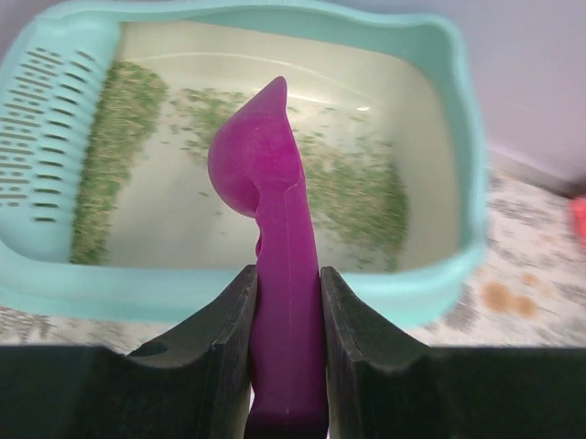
<question>Would moving the gripper left in the camera's view bring it closer to the clean litter at <113, 137>?</question>
<answer>yes</answer>
<question>If the gripper and the clean litter at <113, 137> were listed in the camera's left-to-right order, would the clean litter at <113, 137> come last?</question>
<answer>no</answer>
